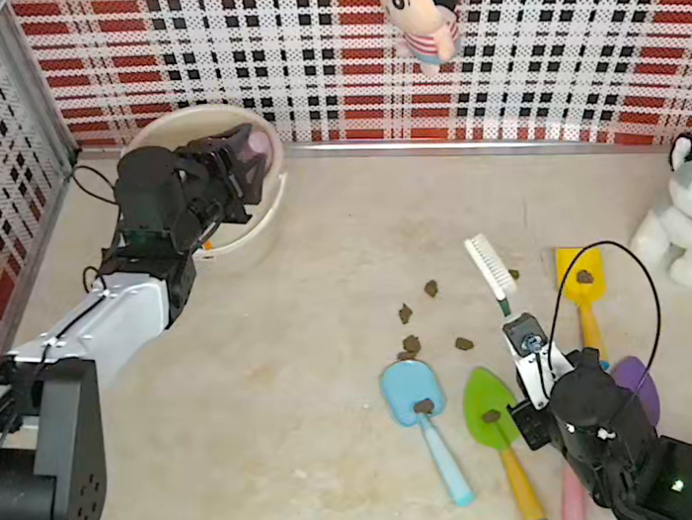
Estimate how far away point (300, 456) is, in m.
0.902
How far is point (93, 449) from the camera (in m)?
0.501
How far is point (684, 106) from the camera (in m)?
1.221
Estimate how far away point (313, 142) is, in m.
1.301
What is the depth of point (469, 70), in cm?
118.4
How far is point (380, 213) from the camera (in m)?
1.159
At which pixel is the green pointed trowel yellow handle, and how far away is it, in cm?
(488, 411), 93.5 cm
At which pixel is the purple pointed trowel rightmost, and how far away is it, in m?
(632, 374), 0.967 m
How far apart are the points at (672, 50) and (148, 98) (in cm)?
85.5
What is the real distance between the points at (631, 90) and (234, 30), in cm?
65.6
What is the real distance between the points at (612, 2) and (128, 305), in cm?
82.4
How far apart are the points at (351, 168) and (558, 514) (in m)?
0.659
